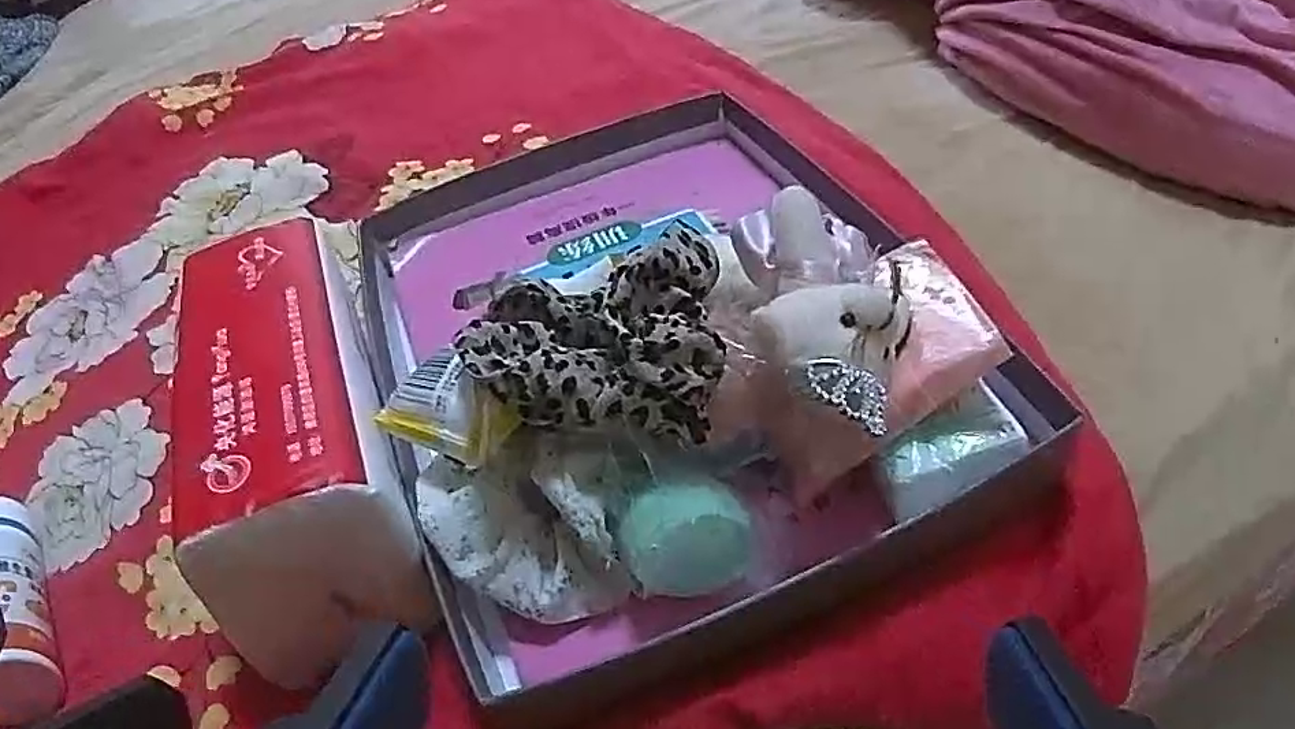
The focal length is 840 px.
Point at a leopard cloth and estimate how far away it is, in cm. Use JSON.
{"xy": [626, 356], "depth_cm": 26.1}
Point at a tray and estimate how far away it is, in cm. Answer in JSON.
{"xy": [703, 152], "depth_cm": 47.5}
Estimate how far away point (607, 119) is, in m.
0.530
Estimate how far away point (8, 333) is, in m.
0.468
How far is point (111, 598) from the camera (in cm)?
30.1
